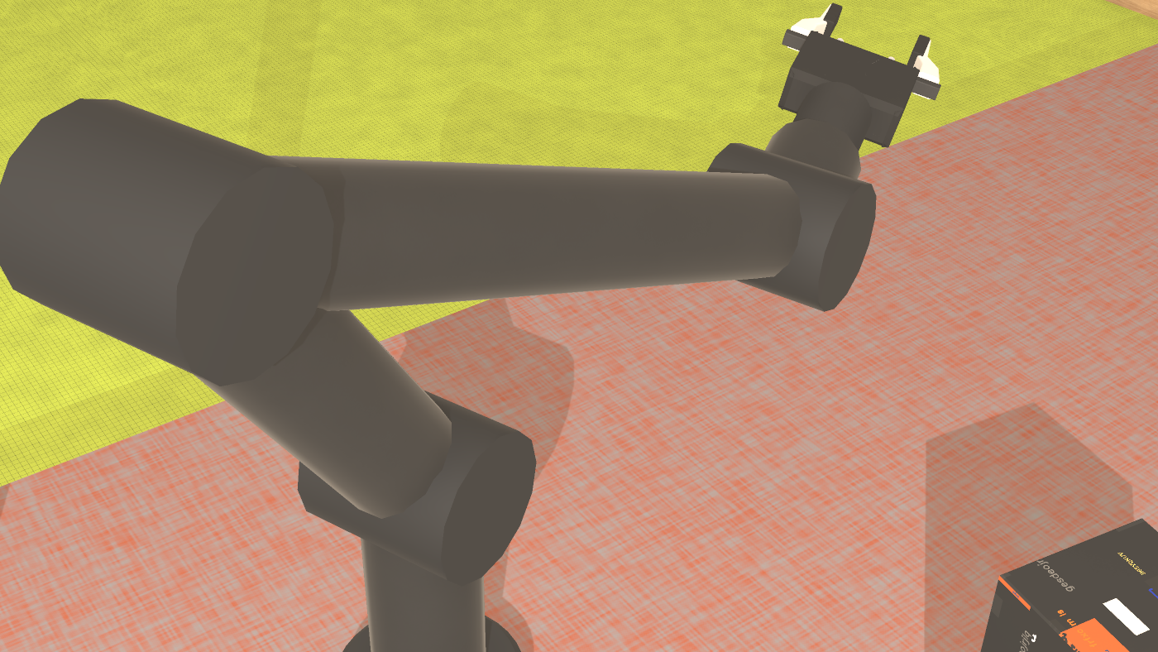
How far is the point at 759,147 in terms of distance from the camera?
2.991m

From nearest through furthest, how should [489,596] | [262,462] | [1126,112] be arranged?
[489,596]
[262,462]
[1126,112]

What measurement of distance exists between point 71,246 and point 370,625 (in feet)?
1.046

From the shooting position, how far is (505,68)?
3241 mm

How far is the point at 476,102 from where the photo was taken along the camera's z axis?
10.234 feet

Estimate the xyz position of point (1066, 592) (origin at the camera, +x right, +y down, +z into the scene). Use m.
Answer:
(0.184, 0.100, 0.588)

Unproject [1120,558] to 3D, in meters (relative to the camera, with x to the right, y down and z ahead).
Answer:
(0.209, 0.090, 0.603)

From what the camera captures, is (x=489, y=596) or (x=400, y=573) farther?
(x=489, y=596)

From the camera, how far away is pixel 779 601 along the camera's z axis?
33.81 inches

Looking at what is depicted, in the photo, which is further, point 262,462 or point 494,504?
point 262,462

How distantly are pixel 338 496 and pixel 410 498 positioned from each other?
0.042 meters

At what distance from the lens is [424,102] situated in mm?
3116

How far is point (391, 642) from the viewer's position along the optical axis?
72.4cm

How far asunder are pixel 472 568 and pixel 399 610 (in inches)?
1.93

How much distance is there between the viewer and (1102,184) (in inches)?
48.26

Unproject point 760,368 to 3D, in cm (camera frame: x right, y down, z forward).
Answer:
(12.0, 2.8, 102.8)

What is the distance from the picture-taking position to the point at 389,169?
56.6cm

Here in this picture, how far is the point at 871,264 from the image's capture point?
3.707ft

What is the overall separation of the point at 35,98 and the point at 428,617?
8.727ft

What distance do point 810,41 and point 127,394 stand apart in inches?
64.38

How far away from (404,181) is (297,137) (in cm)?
249.2

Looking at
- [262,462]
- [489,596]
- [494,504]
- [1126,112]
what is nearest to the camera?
[494,504]
